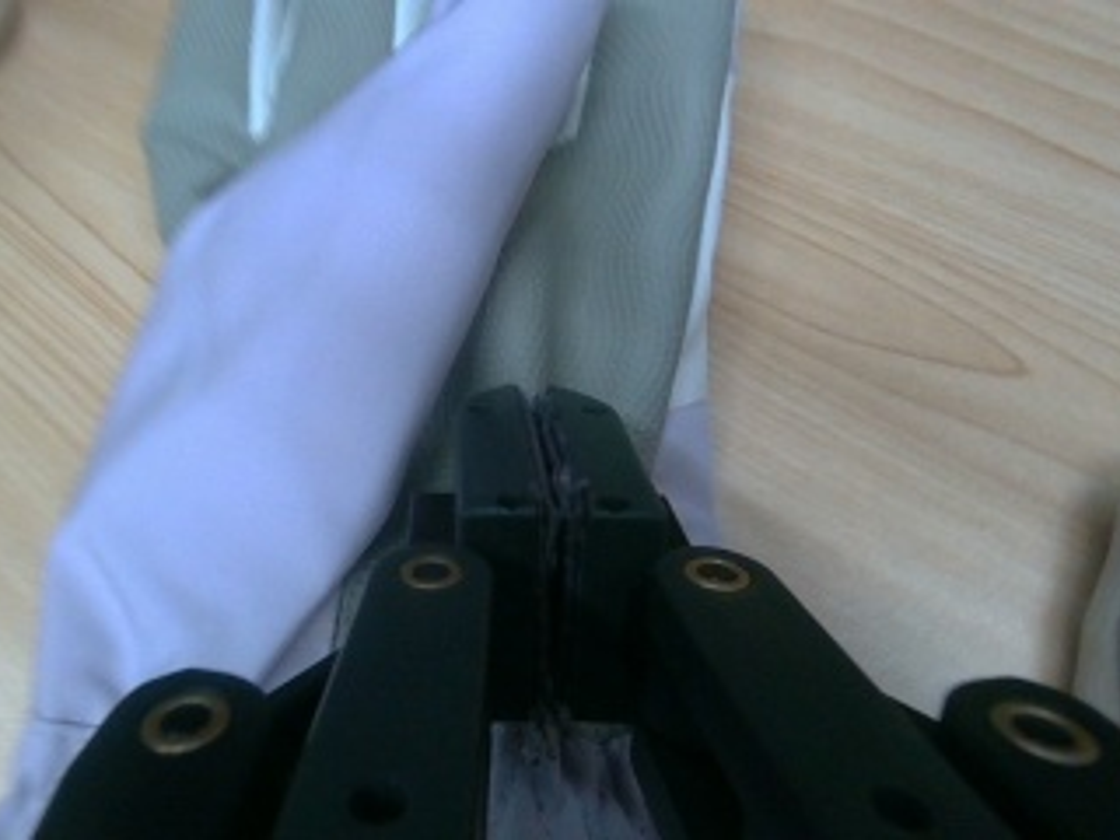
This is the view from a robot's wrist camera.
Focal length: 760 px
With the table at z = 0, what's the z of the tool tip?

2.0 centimeters.

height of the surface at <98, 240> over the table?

0.0 centimeters.

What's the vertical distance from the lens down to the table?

12.5 centimeters.

